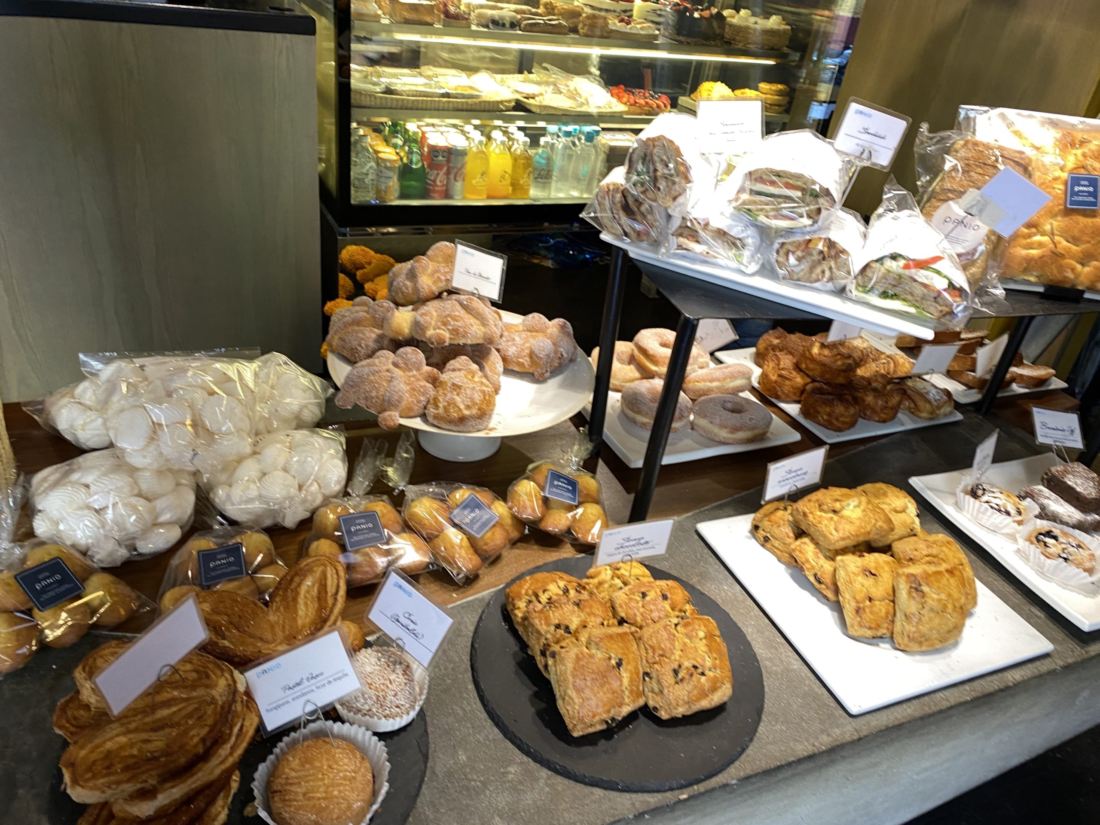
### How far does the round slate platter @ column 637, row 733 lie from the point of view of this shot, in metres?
Maybe 0.876 m.

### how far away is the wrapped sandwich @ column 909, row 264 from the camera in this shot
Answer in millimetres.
Approximately 976 mm.

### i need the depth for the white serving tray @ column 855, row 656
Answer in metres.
Somewhere near 0.991 m.

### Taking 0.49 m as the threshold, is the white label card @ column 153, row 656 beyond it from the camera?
yes

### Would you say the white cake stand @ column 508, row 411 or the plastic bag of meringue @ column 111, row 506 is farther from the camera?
The white cake stand, it's more distant.

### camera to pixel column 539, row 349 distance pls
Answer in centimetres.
Its depth is about 116.9 cm.

